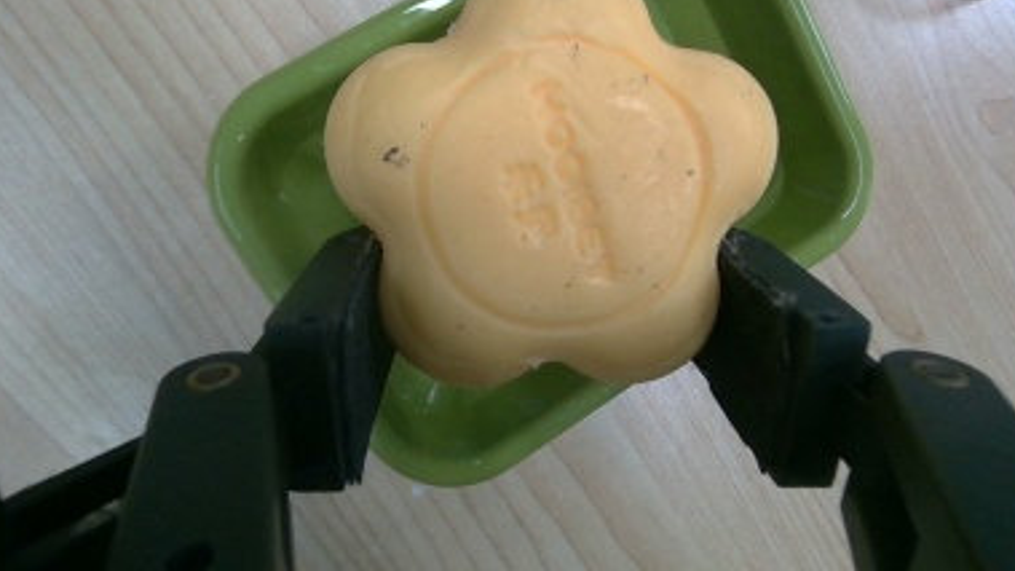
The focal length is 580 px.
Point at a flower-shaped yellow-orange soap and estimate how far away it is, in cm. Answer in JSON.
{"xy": [550, 148], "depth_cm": 6.3}
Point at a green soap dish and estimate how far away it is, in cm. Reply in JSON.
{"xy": [456, 432], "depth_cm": 12.8}
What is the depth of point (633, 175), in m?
0.06
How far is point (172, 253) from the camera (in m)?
0.14
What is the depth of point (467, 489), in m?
0.16
